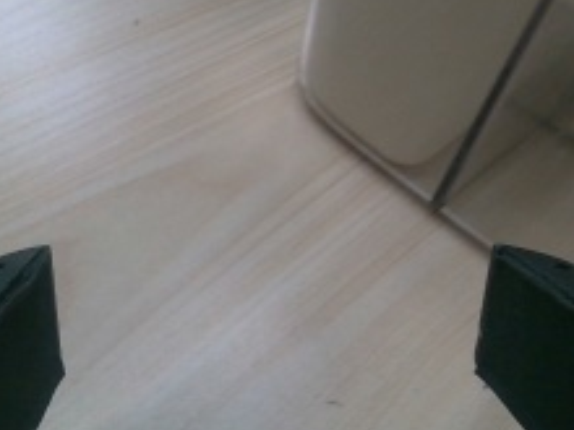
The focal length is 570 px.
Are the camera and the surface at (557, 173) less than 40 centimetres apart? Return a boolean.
True
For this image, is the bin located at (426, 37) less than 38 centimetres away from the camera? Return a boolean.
True
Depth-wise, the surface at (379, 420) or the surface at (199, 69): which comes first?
The nearer one is the surface at (379, 420).
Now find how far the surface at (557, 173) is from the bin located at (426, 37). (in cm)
roughly 7.8 centimetres
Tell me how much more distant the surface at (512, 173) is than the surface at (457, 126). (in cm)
The surface at (512, 173) sits 3.6 centimetres further back.
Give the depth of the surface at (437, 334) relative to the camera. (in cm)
Depth: 15.6 centimetres.
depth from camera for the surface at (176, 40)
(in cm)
The depth is 22.1 centimetres.
